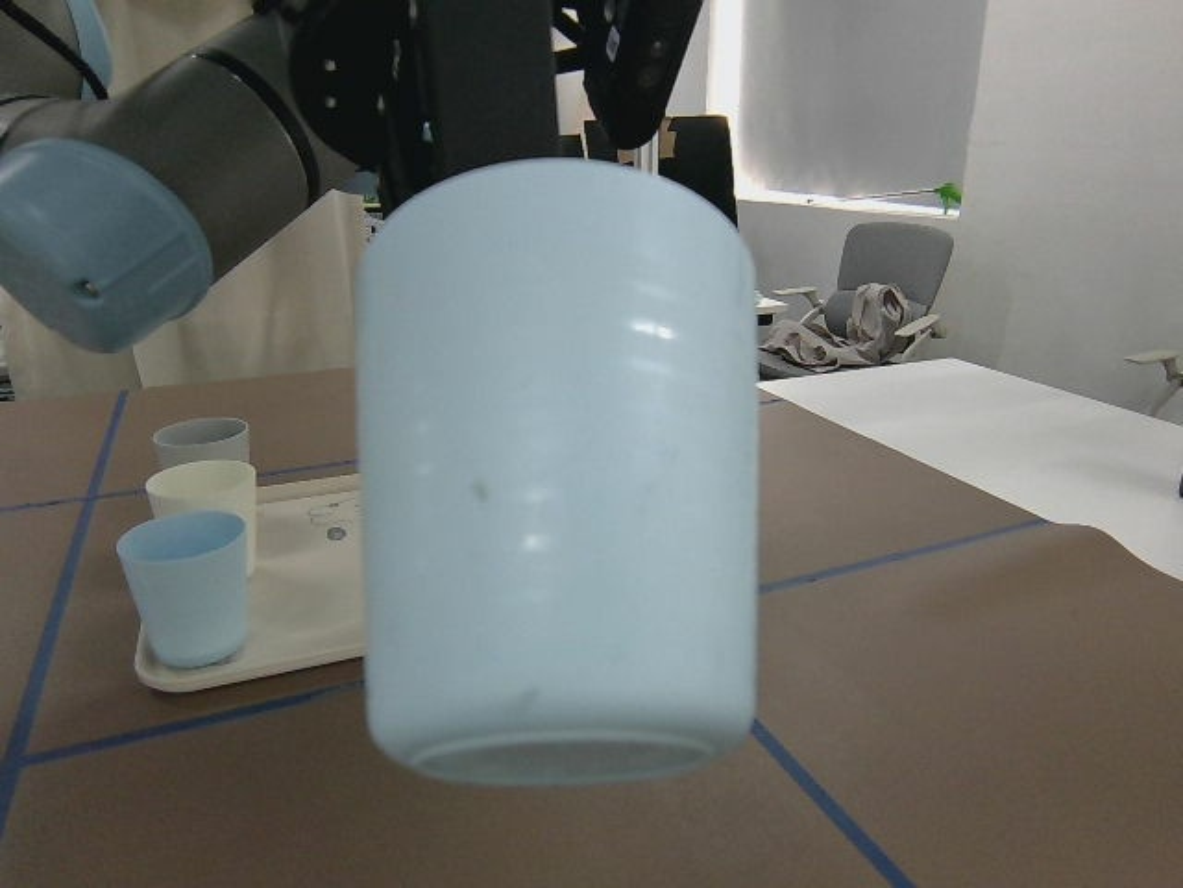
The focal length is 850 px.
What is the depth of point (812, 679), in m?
0.55
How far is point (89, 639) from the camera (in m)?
0.59
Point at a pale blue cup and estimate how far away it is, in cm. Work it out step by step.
Position in the image: (178, 609)
Opposite edges: (179, 514), (190, 667)
Span in the image = √((190 - 179)² + (667 - 514)²) = 153 px
Actual span ≈ 10.2 cm
Distance from the camera = focal length · actual span / span in the image = 850 · 10.2 / 153 = 56.7 cm
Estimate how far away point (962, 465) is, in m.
1.18
